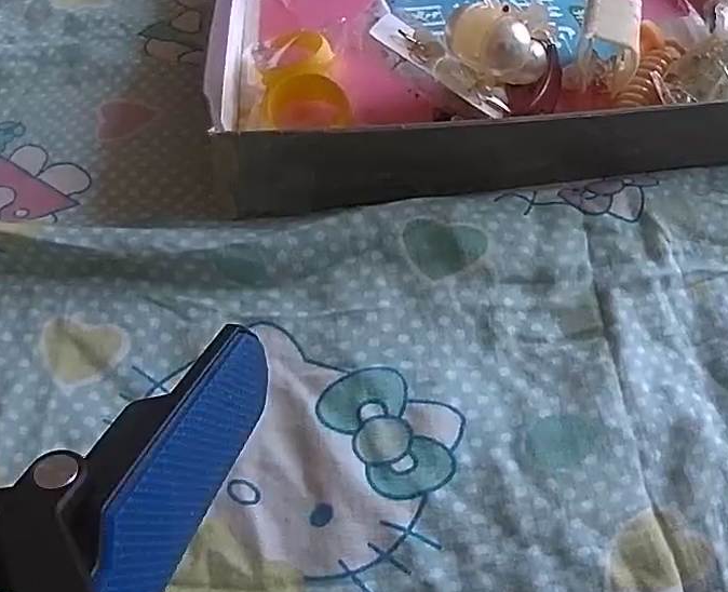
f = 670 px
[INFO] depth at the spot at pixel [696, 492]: 18.2 cm
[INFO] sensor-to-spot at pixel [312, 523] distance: 18.4 cm
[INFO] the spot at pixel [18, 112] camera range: 28.4 cm
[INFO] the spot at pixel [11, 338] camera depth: 21.1 cm
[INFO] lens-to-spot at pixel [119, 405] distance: 20.2 cm
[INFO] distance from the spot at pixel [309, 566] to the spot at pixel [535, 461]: 7.4 cm
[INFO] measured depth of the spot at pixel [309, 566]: 17.7 cm
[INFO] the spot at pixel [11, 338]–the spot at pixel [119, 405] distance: 4.9 cm
